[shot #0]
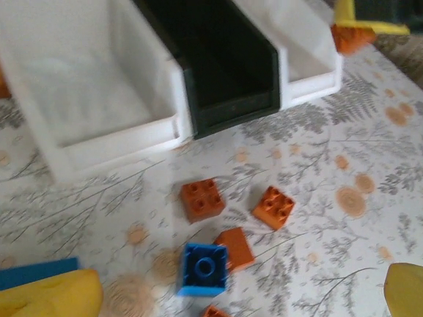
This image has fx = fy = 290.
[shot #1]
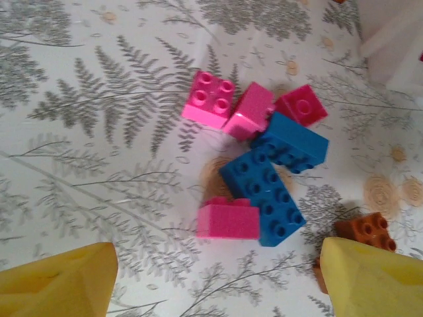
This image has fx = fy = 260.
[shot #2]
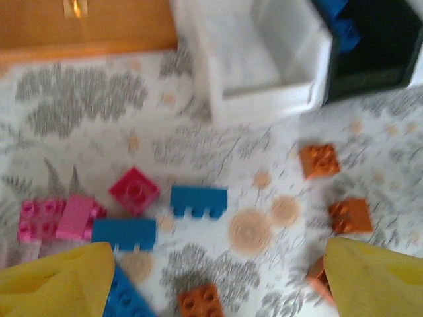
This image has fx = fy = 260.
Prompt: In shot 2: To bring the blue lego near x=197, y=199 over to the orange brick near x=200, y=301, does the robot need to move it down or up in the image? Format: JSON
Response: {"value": "down"}

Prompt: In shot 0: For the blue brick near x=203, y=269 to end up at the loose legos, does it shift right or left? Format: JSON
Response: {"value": "right"}

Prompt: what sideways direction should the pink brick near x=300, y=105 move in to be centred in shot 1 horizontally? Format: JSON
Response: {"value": "left"}

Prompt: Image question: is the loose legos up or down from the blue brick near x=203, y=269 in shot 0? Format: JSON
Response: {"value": "up"}

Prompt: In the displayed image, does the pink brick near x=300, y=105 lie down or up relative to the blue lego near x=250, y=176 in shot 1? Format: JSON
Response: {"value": "up"}

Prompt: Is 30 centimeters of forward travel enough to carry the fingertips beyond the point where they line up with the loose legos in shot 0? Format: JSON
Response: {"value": true}

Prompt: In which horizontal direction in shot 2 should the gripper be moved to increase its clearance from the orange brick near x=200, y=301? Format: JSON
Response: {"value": "right"}

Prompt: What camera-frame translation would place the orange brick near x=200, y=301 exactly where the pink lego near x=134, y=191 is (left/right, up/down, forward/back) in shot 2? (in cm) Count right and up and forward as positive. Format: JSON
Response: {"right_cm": -5.8, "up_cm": 8.3, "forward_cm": 2.3}

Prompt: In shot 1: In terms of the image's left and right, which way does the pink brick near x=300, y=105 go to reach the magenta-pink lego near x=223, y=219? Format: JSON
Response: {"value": "left"}

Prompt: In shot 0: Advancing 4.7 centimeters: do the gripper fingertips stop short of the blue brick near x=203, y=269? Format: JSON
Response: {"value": true}

